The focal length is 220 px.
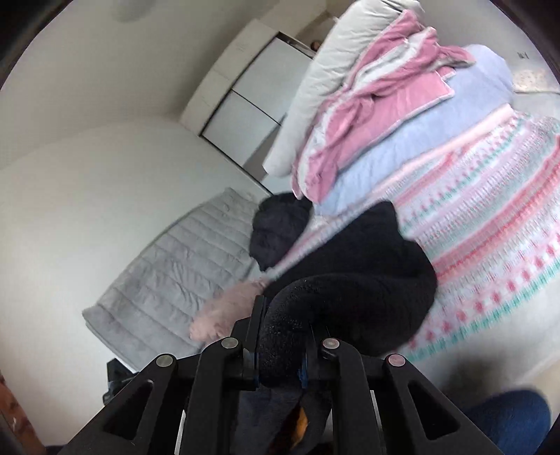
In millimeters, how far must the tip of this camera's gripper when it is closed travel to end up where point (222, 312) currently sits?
726

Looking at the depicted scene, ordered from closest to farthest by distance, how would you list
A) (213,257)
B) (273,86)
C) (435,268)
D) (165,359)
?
(165,359)
(435,268)
(213,257)
(273,86)

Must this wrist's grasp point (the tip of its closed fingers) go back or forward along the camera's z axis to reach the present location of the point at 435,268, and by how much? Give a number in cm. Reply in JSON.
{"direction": "forward", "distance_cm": 17.3}

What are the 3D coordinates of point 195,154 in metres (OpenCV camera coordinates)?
(-0.987, -1.035, 2.255)

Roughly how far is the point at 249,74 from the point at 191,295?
2374mm

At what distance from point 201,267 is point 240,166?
1722 mm

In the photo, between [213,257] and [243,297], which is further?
[213,257]

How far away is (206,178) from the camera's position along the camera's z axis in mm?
2079

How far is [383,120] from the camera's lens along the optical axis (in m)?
0.511

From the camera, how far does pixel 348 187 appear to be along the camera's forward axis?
712 millimetres

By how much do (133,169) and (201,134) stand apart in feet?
4.028

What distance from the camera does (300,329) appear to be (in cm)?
9.6

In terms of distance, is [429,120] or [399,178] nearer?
[429,120]

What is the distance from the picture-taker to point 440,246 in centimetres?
31.3

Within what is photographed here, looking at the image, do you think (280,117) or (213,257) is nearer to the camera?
(213,257)

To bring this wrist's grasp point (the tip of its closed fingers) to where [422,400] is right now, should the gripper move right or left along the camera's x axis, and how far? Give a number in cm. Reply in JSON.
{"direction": "right", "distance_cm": 4.8}

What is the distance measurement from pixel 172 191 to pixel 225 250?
0.785 meters

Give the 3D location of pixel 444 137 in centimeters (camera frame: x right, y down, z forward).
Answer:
(43.1, -27.6, 38.9)

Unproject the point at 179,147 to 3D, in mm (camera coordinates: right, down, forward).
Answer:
(-1191, -1136, 2194)

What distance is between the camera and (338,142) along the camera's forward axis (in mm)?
659

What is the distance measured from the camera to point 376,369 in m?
0.068

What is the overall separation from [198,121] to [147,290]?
2301 mm

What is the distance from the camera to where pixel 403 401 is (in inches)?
1.83

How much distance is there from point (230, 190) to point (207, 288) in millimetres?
1196

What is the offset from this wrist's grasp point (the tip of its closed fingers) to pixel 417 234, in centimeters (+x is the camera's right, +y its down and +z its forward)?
(29.1, -5.3, 26.2)

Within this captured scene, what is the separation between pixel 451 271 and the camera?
265 mm

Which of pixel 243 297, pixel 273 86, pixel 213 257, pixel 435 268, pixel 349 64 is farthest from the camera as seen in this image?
pixel 273 86
